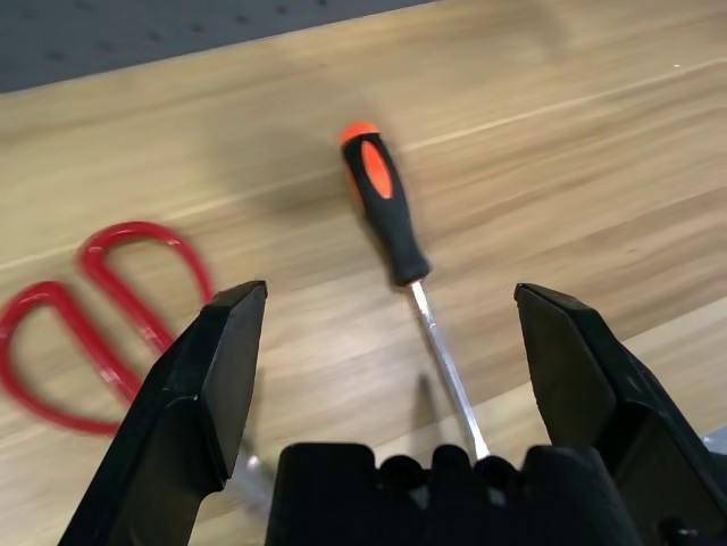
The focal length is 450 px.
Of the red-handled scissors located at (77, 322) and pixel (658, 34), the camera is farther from pixel (658, 34).
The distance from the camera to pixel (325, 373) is 20.0 cm.
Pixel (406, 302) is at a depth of 21.5 cm.
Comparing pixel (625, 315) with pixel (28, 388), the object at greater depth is pixel (625, 315).
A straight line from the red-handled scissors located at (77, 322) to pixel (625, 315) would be 25.8 cm long.
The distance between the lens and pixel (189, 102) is 24.4 cm.
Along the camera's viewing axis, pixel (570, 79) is 27.4 cm out.
